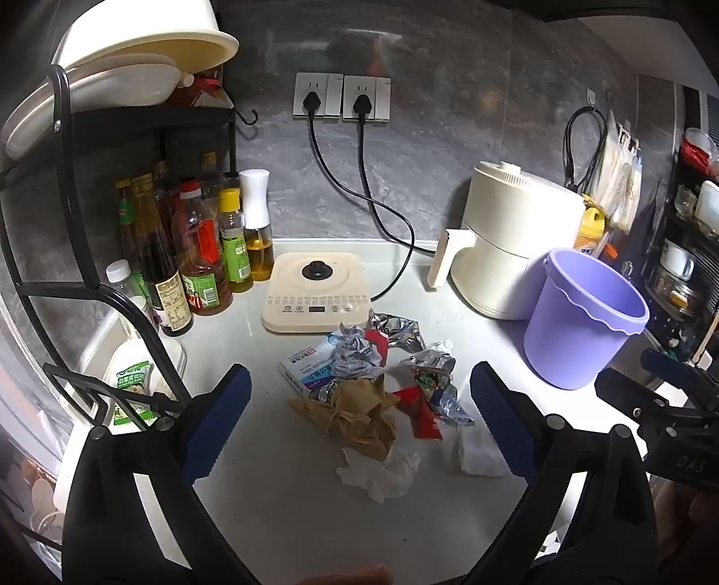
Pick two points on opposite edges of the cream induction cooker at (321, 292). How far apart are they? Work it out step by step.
Physical size ≈ 17.0 cm
Edges: (268, 292), (368, 292)
Size in pixels = 368 - 268 = 100 px
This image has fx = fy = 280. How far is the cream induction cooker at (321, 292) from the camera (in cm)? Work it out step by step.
Depth = focal length * physical size / size in pixels = 280 * 17.0 / 100 = 47.6 cm
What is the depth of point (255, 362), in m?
0.355
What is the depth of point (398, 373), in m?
0.362
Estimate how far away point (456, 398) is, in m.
0.303
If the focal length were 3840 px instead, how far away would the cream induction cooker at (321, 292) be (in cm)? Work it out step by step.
Depth = focal length * physical size / size in pixels = 3840 * 17.0 / 100 = 652.8 cm
